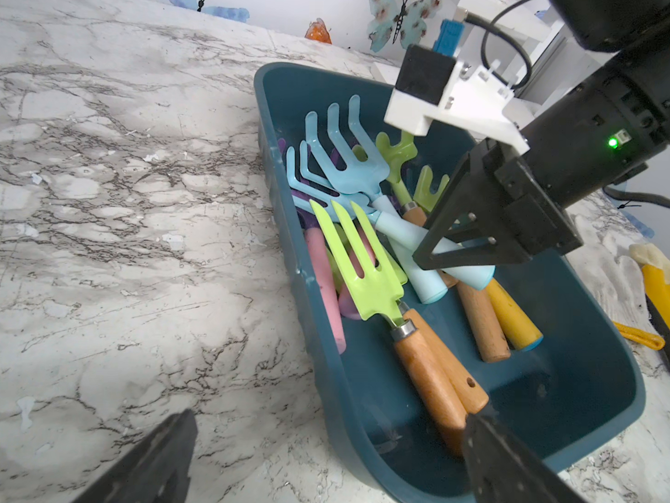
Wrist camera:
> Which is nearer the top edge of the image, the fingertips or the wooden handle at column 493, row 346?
the wooden handle at column 493, row 346
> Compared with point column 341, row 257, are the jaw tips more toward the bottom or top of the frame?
bottom
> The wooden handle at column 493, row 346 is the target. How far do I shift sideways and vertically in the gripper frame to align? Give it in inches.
5.3 in right, then 3.6 in down
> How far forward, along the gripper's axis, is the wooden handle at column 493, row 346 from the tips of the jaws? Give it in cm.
approximately 13.1 cm
